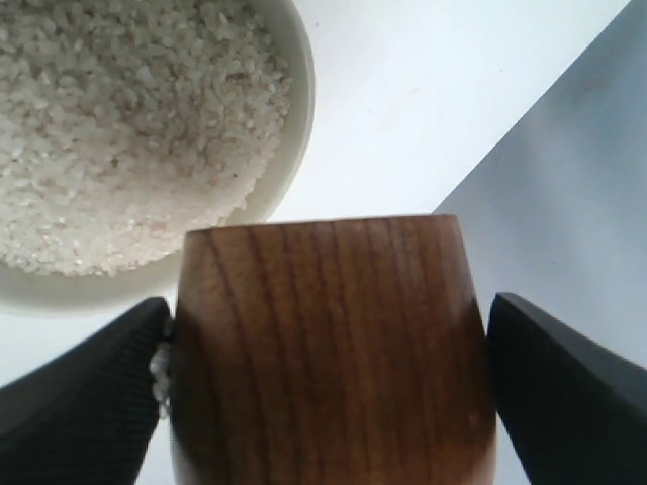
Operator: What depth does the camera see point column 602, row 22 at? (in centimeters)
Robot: Approx. 38.5 centimeters
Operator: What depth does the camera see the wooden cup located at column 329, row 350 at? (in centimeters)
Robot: Approx. 8.3 centimeters
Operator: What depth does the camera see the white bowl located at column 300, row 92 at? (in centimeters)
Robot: Approx. 17.3 centimeters
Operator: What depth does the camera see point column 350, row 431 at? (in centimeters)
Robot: Approx. 8.1 centimeters
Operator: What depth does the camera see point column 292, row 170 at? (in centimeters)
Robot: Approx. 19.0 centimeters
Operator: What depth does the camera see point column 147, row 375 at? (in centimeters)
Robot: Approx. 10.6 centimeters
